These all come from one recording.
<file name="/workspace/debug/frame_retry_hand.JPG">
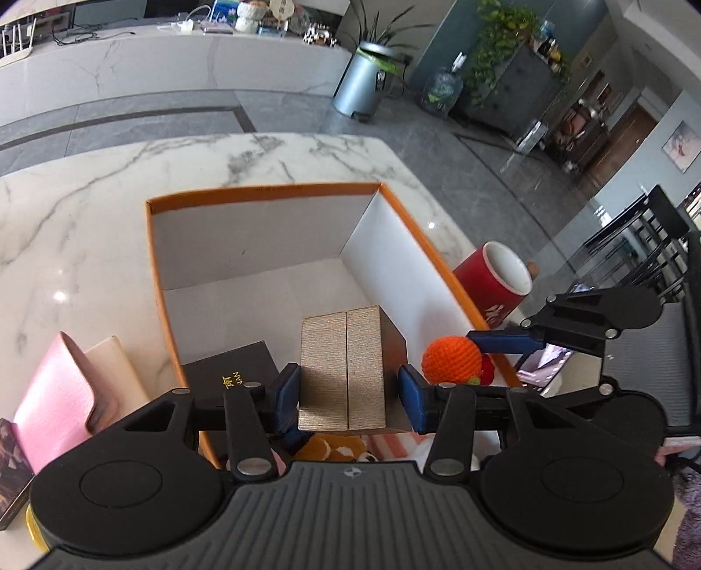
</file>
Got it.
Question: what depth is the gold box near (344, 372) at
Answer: About 13.4 cm

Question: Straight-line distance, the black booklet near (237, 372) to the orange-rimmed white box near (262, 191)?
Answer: About 13.6 cm

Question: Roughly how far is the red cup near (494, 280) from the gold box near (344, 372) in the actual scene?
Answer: About 26.3 cm

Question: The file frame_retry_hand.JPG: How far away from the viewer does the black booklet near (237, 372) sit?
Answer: About 22.6 cm

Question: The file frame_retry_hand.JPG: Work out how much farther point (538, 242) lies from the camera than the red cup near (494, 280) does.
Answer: About 136.9 cm

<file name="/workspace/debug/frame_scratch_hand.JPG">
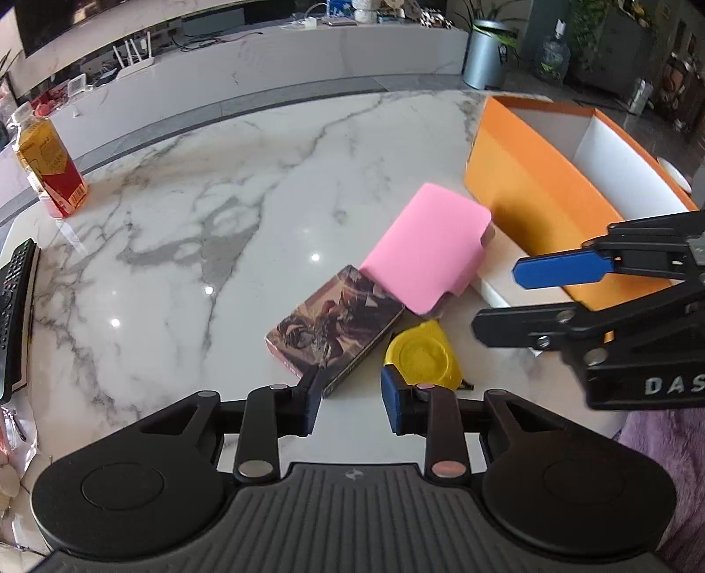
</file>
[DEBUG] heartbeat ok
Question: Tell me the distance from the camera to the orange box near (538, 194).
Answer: About 24.8 cm

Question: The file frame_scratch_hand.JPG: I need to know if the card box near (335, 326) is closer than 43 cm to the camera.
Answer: Yes

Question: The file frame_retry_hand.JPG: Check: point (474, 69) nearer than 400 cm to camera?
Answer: Yes

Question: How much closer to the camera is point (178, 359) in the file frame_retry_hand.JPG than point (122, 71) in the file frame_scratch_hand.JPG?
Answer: 87.3 cm

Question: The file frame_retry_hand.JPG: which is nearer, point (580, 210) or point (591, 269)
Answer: Point (591, 269)

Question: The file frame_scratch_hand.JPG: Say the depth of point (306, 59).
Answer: About 131.7 cm

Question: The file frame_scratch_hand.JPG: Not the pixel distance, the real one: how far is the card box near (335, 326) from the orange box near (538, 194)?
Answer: About 20.9 cm

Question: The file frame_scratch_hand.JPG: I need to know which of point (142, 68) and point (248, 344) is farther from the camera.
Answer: Point (142, 68)

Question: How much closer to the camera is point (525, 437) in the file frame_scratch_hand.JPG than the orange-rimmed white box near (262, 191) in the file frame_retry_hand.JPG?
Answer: 17.0 cm

